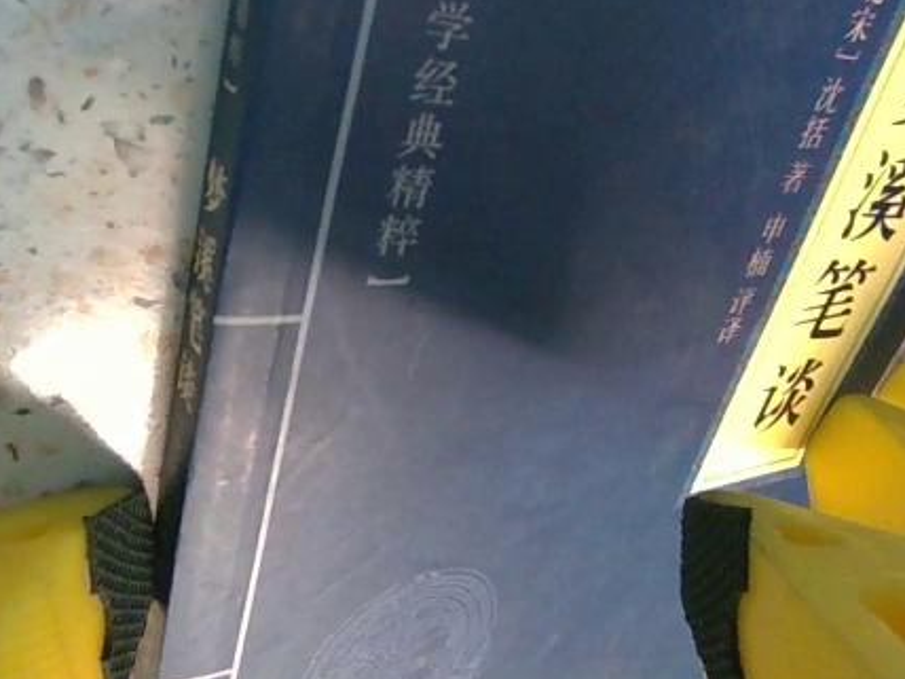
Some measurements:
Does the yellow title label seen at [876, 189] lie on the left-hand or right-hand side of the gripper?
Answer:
Right
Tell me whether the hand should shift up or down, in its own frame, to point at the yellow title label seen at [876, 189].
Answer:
Up
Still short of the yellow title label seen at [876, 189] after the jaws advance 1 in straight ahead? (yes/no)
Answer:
Yes
